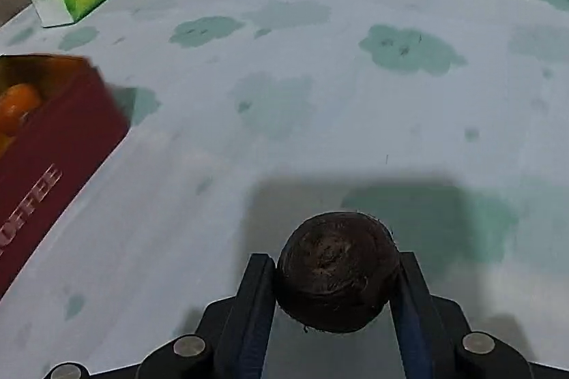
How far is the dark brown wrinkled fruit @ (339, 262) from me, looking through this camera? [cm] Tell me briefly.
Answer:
The distance between the lens and the dark brown wrinkled fruit @ (339, 262) is 10.7 cm.
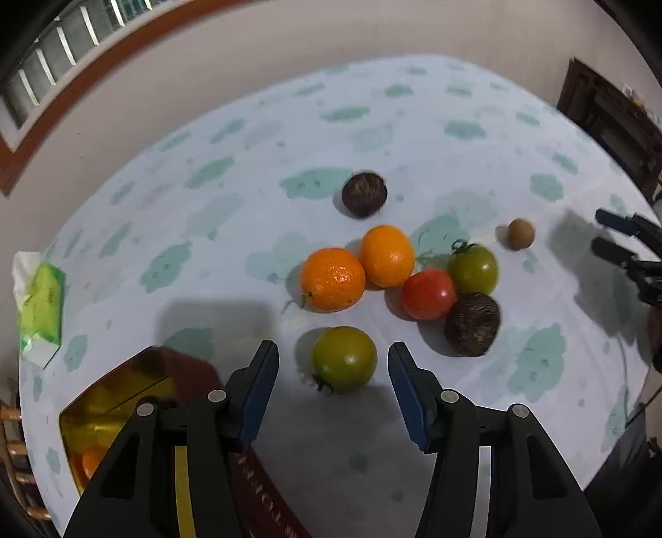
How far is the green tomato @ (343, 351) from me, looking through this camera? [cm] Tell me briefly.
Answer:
The distance between the lens and the green tomato @ (343, 351) is 12.3 cm.
